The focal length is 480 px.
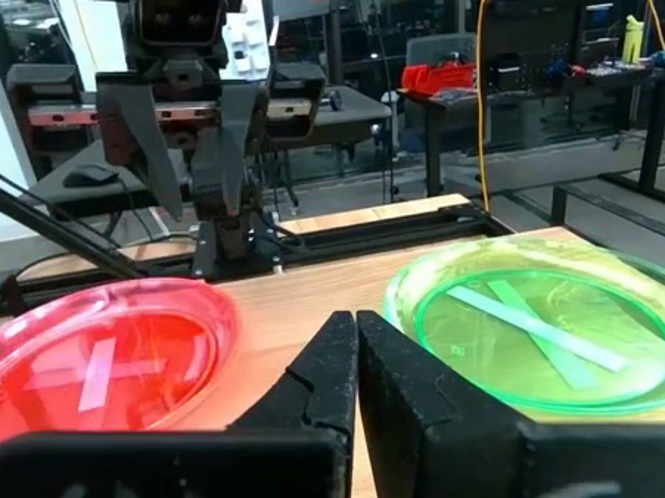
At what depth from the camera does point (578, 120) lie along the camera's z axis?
11.587 ft

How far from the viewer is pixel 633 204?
104.59 inches

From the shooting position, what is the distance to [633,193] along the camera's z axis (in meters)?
2.795

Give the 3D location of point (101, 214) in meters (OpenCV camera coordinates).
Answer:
(-0.446, -0.067, 0.897)

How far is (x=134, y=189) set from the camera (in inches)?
35.32

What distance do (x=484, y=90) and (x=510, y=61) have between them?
0.155 metres

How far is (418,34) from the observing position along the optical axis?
10.641 ft

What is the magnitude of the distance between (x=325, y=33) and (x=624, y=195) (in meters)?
2.241

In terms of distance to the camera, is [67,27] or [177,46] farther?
[67,27]

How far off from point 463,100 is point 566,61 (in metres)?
0.444

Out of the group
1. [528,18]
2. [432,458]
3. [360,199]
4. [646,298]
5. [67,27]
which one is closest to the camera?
[432,458]

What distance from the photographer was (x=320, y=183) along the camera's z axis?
3.544m

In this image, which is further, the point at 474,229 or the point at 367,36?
the point at 367,36

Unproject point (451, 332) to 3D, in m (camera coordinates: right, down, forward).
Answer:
(0.062, 0.044, 0.254)

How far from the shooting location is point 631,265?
0.276 metres

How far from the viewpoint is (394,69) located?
332.4 cm

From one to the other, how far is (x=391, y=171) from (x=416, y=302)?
3028 mm

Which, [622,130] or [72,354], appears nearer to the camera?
[72,354]

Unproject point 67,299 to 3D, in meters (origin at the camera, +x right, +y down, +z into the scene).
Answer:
(-0.164, 0.031, 0.286)

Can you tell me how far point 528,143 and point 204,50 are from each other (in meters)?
3.669

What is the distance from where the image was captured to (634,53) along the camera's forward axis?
7.941 feet

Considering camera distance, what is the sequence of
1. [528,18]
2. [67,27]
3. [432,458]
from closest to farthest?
[432,458]
[528,18]
[67,27]

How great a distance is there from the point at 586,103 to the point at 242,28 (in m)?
2.471
